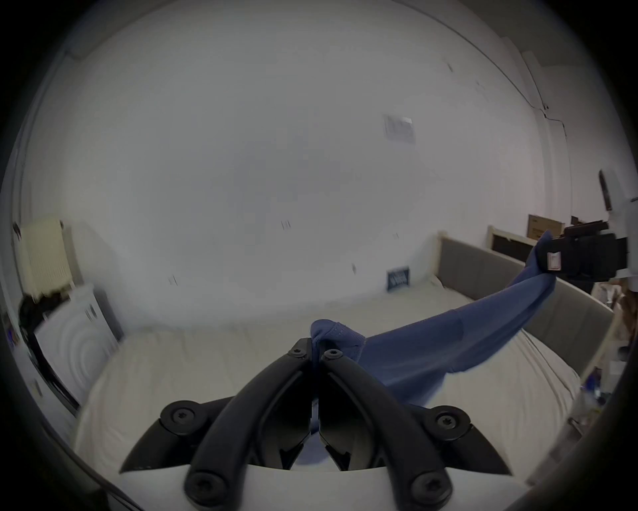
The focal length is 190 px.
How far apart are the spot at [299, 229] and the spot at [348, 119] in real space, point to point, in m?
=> 0.611
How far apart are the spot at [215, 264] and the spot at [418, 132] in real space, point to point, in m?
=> 1.356
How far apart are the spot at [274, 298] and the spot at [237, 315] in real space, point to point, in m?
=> 0.226
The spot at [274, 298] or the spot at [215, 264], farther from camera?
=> spot at [274, 298]
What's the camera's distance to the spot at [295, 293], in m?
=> 0.964
